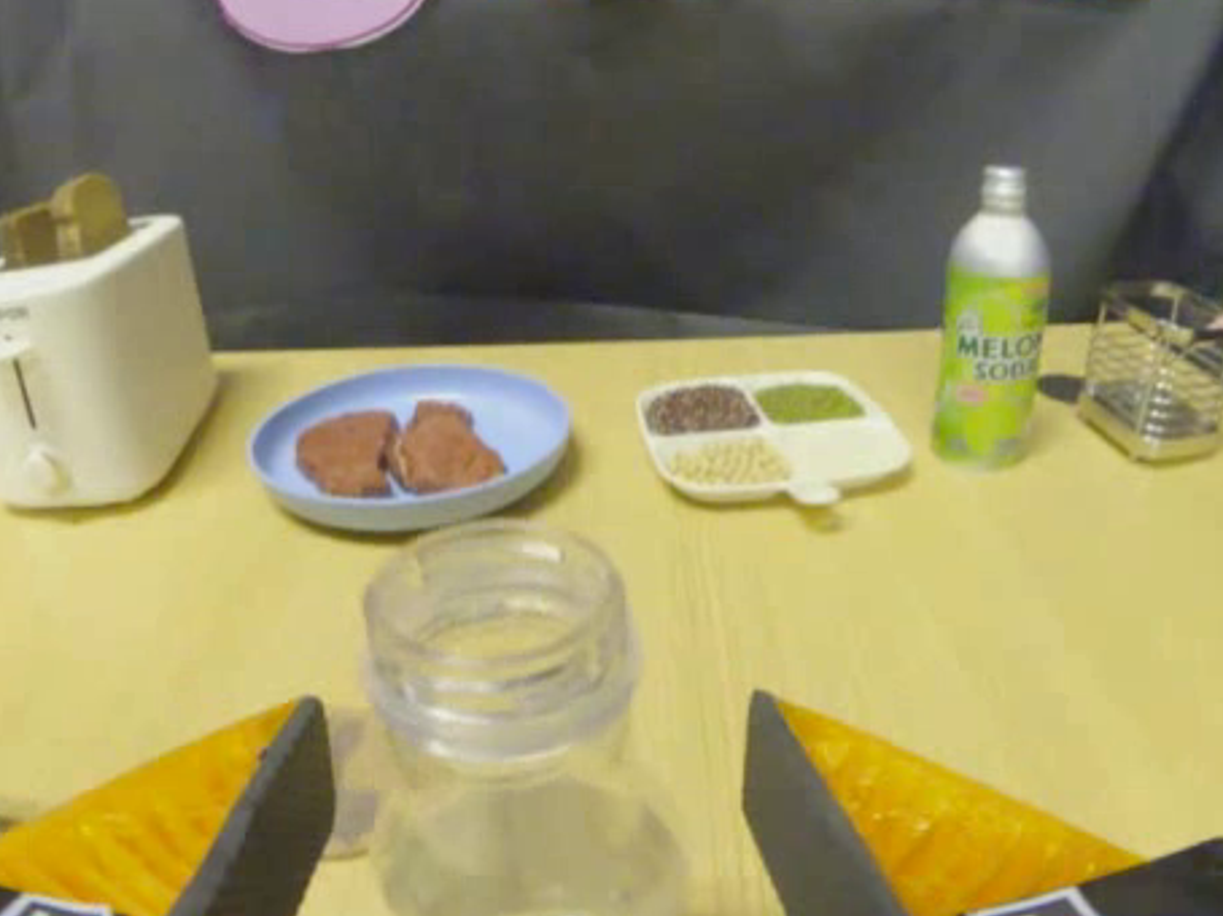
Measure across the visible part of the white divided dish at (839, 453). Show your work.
Physical size ≈ 16.2 cm
Edge pixels: (645, 437), (903, 437)
Apparent size = 903 - 645 = 258 px
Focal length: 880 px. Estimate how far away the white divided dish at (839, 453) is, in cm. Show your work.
Distance = focal length × physical size / apparent size = 880 × 16.2 / 258 = 55.3 cm
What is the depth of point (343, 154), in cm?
88.8
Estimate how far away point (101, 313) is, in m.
0.488
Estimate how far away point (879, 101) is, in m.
0.772
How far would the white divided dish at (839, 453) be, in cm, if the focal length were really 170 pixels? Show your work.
Distance = focal length × physical size / apparent size = 170 × 16.2 / 258 = 10.7 cm
